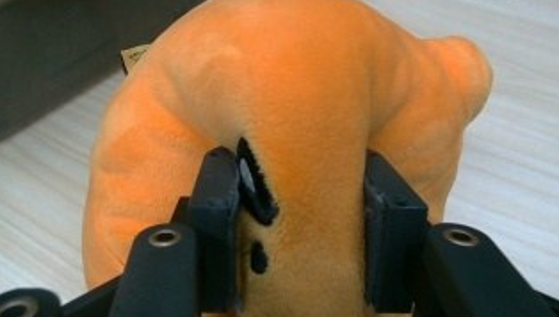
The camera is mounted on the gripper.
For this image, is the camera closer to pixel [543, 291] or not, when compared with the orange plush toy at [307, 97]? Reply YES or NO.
NO.
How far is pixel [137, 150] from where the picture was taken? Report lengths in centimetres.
9.6 cm.
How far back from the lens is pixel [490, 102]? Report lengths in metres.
0.220 m.
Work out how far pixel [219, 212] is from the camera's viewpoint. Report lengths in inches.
2.8 in.
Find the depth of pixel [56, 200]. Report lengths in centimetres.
19.7 cm.
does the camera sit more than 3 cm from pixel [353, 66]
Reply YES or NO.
YES.
